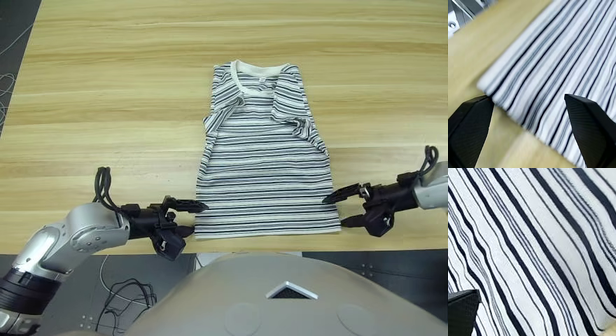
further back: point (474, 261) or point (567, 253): point (474, 261)
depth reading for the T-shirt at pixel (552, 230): 11.1 cm
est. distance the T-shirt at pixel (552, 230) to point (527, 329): 4.9 cm
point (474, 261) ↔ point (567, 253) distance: 6.5 cm
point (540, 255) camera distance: 11.4 cm
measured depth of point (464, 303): 8.9 cm
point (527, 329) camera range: 11.5 cm
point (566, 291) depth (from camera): 10.3 cm
